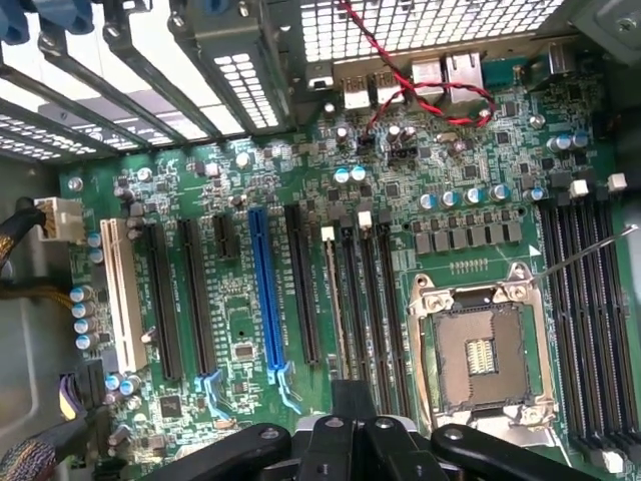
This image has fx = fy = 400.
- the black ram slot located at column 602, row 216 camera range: 21.9 cm
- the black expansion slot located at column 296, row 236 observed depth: 21.9 cm
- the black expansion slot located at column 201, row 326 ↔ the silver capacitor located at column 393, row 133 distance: 15.2 cm
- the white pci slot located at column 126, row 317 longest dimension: 8.5 cm
